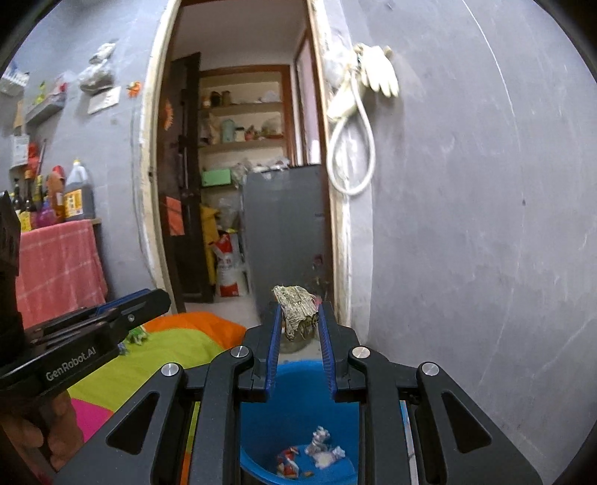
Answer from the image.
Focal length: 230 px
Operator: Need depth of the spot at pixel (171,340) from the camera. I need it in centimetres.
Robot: 31.1 centimetres.
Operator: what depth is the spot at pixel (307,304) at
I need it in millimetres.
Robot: 125 millimetres.
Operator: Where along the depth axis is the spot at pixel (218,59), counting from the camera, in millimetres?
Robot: 1552 millimetres.
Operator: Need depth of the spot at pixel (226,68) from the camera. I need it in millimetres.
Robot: 1606 millimetres.
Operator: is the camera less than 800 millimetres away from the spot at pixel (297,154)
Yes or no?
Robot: No.
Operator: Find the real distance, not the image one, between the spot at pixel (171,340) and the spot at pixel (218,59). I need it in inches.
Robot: 94.4 inches.
